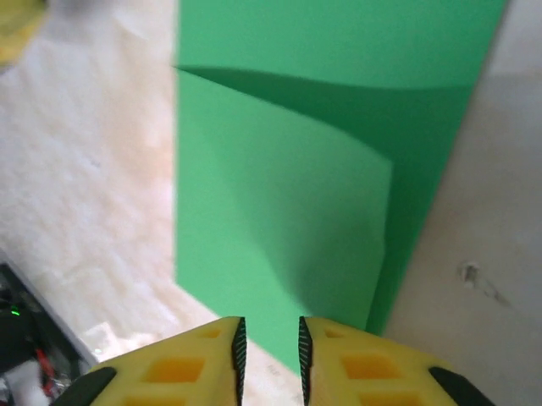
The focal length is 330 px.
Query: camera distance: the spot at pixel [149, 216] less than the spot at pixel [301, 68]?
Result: no
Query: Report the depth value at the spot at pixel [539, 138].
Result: 2.4 inches
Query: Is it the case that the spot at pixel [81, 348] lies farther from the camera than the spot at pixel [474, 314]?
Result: yes
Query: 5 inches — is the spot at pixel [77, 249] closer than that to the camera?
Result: no
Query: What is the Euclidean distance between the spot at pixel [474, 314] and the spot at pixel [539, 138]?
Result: 1.6 inches
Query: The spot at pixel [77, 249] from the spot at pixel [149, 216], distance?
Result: 4.3 inches
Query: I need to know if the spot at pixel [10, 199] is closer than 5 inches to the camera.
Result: no
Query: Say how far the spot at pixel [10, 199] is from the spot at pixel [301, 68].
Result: 13.3 inches
